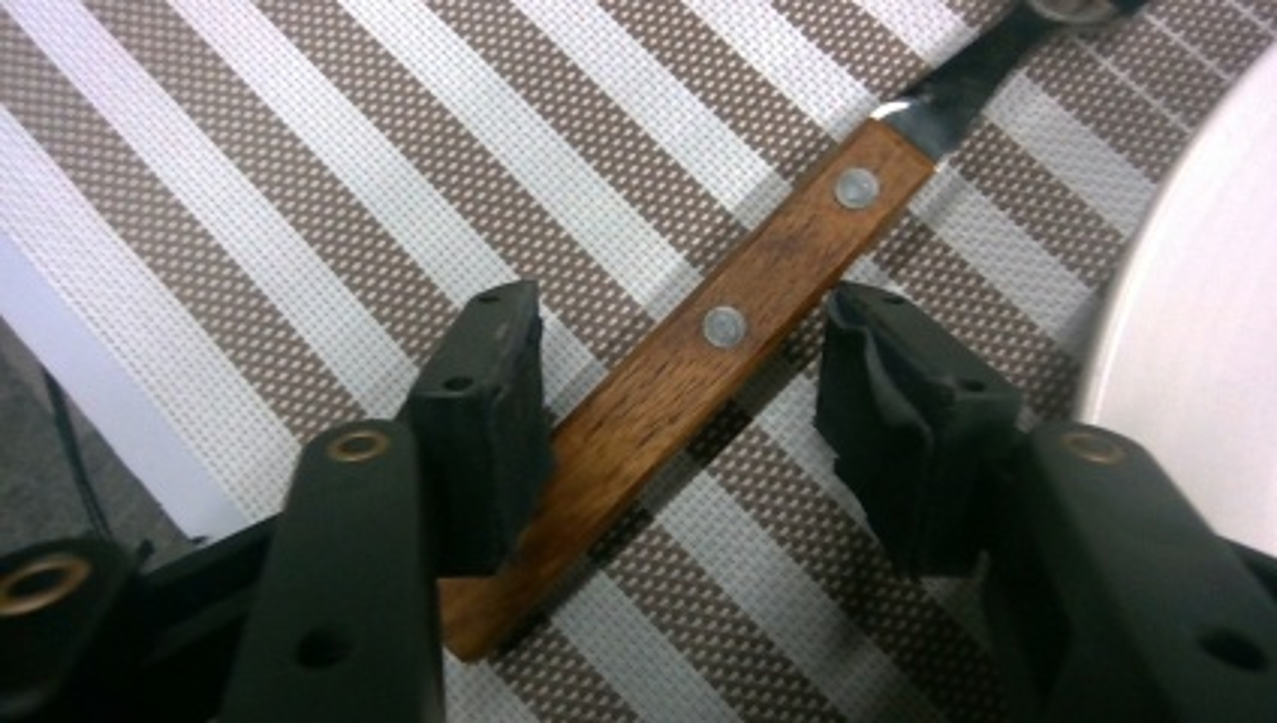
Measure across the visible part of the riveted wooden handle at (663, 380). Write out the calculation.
Actual size ~ 1.6 cm
Opposite edges: (632, 351), (705, 418)
Size in the image = sqrt((705 - 632)**2 + (418 - 351)**2) = 99 px
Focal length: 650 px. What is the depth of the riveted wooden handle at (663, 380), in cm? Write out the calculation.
Depth = focal length * actual size / size in the image = 650 * 1.6 / 99 = 10.5 cm
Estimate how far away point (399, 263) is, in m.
0.111
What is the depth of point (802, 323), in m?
0.109
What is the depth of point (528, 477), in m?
0.084
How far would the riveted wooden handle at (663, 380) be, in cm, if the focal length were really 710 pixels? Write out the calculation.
Depth = focal length * actual size / size in the image = 710 * 1.6 / 99 = 11.5 cm
